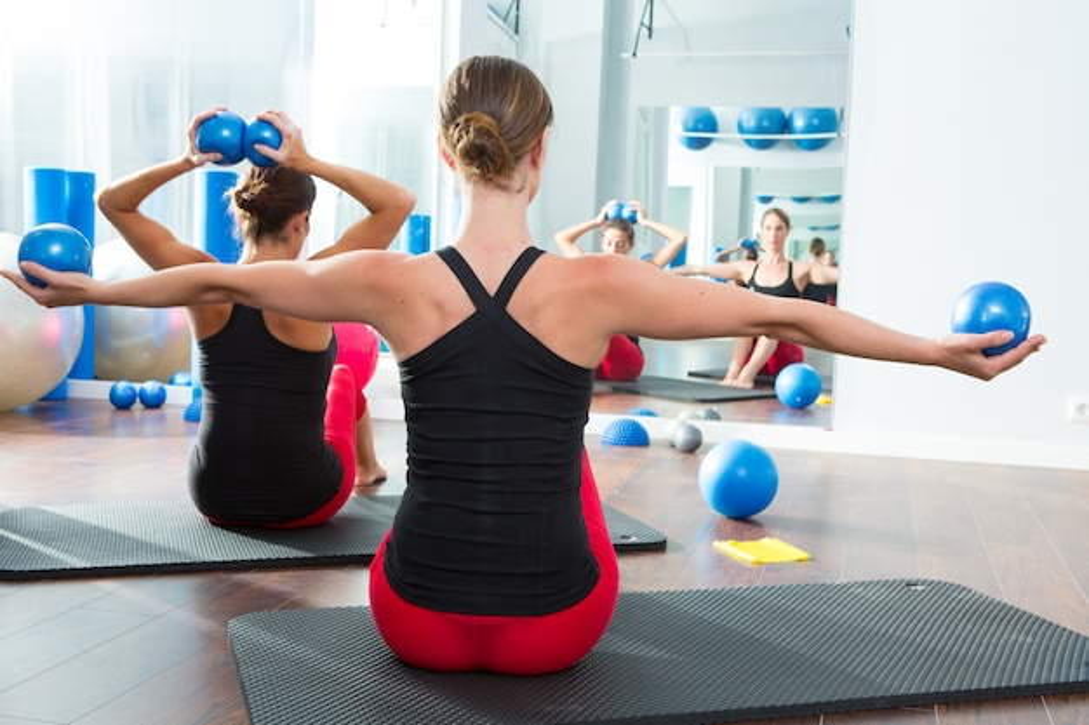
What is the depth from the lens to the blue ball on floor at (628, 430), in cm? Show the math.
Edges: (601, 437), (649, 437)
True span across the view ≈ 21.4 cm
Apparent span = 649 - 601 = 48 px
Focal length ≈ 1160 px
Distance from the camera = focal length * true span / apparent span = 1160 * 21.4 / 48 = 517.2 cm
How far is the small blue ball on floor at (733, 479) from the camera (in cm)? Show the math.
Edges: (697, 479), (779, 479)
True span across the view ≈ 25.3 cm
Apparent span = 779 - 697 = 82 px
Distance from the camera = focal length * true span / apparent span = 1160 * 25.3 / 82 = 357.9 cm
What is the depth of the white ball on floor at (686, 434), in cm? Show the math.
Edges: (669, 437), (702, 437)
True span across the view ≈ 14.3 cm
Apparent span = 702 - 669 = 33 px
Distance from the camera = focal length * true span / apparent span = 1160 * 14.3 / 33 = 502.7 cm
